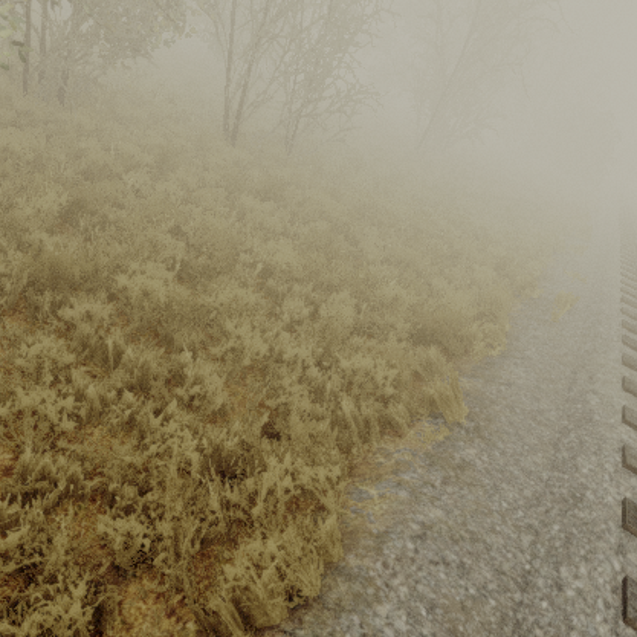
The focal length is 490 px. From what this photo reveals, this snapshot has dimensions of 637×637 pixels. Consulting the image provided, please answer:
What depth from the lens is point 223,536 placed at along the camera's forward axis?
11.6 ft

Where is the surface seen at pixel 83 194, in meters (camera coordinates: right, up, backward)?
(-3.12, 1.65, -6.24)

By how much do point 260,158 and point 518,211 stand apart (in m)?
9.71

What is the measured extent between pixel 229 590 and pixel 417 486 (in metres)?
1.77

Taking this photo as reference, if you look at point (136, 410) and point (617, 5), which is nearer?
point (136, 410)

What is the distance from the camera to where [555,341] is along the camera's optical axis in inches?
304

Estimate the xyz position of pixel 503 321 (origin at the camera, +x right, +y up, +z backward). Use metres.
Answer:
(2.66, -0.02, -7.23)

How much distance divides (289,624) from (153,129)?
1054cm

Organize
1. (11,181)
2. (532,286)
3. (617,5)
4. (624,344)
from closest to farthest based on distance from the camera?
1. (11,181)
2. (624,344)
3. (532,286)
4. (617,5)

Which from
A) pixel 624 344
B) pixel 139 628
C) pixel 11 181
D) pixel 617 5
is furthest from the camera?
pixel 617 5

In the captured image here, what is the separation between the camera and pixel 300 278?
6.99m

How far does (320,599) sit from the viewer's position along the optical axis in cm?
297

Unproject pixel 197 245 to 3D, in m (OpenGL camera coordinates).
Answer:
(-1.66, 1.01, -6.55)

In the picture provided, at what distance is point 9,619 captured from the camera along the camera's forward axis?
2546 millimetres

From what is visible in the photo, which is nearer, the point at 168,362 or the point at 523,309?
the point at 168,362

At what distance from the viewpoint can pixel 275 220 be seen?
27.5 ft

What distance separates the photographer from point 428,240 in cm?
1052

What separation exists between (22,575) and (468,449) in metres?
3.58

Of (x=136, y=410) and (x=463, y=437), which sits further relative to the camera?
(x=463, y=437)

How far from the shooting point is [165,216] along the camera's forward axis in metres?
6.74

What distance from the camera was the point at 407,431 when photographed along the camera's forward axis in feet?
15.9
